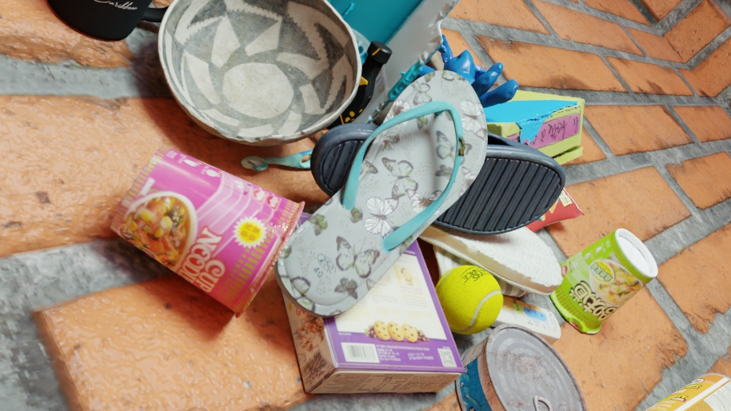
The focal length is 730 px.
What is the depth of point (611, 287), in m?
0.84
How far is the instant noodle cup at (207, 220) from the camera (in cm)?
52.9
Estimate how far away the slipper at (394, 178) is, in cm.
60.2
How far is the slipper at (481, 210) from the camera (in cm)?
72.3
